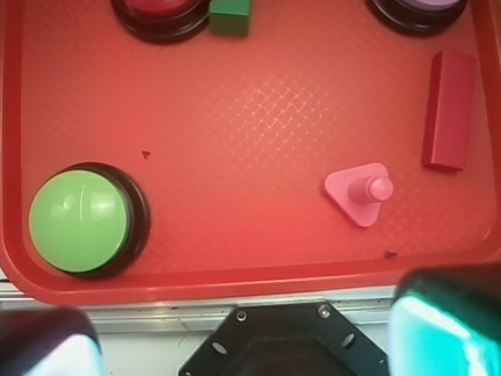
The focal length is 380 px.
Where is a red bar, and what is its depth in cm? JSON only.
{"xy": [451, 109], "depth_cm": 28.7}
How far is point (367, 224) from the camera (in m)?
0.28
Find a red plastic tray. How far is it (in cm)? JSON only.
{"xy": [246, 131], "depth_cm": 29.9}
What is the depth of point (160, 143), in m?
0.30
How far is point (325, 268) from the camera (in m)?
0.29
